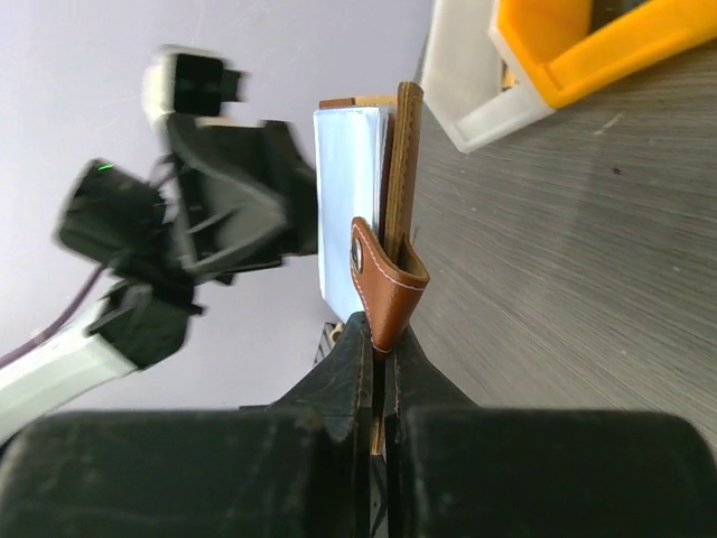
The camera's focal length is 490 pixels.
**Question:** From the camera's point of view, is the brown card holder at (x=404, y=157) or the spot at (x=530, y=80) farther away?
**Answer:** the spot at (x=530, y=80)

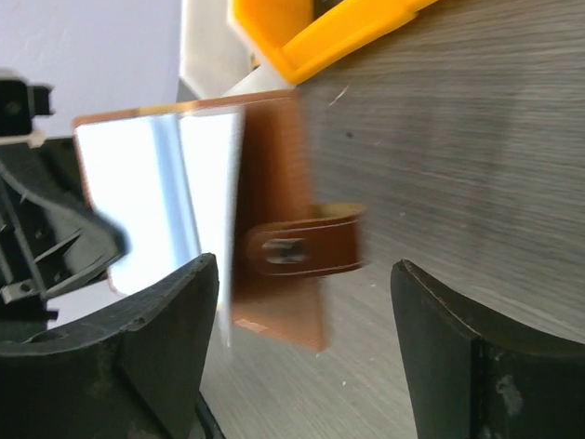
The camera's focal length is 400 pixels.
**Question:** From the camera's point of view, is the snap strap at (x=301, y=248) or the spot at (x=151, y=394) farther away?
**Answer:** the snap strap at (x=301, y=248)

